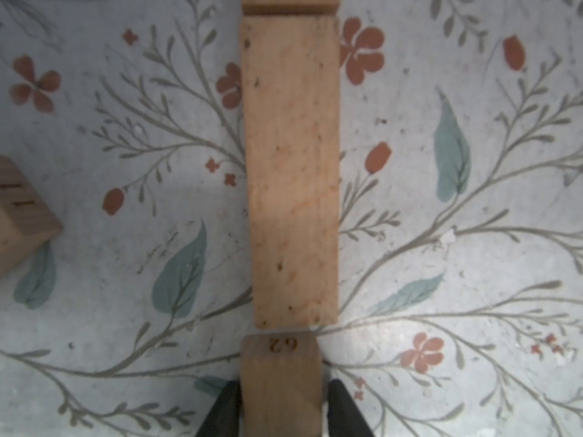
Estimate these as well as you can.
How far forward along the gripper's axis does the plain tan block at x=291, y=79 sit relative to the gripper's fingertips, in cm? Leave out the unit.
1.3
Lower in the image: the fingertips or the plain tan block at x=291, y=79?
the fingertips
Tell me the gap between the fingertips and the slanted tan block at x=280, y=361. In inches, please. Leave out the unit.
0.9
